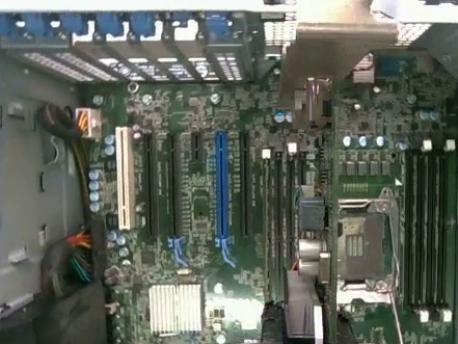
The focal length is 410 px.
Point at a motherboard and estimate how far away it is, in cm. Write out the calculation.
Position in the image: (219, 194)
Edges: (107, 233), (455, 202)
Size in the image = √((455 − 107)² + (233 − 202)²) = 349 px
Real size ≈ 30.5 cm
Depth = focal length × real size ÷ size in the image = 410 × 30.5 ÷ 349 = 35.8 cm
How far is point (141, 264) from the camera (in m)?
0.357
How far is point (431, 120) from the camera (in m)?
0.356
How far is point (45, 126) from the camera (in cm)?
28.6
